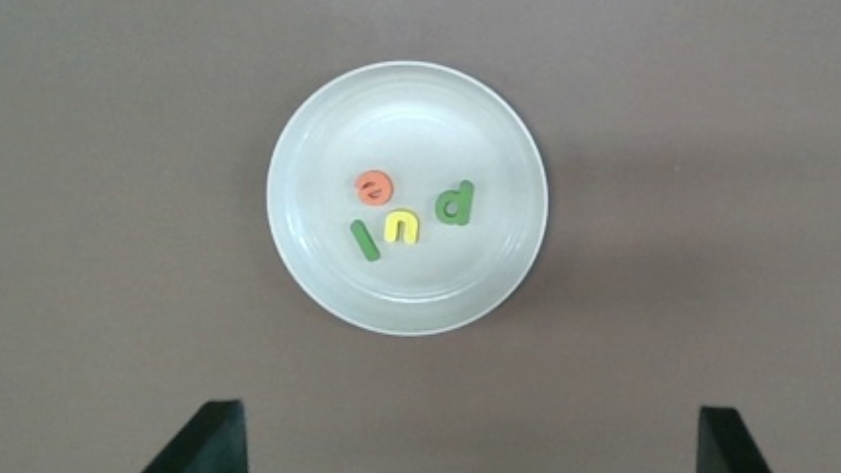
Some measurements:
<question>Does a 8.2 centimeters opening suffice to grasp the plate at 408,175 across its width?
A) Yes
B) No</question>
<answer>B</answer>
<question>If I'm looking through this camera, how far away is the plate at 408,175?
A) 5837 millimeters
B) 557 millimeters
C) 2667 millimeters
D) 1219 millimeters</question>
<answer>B</answer>
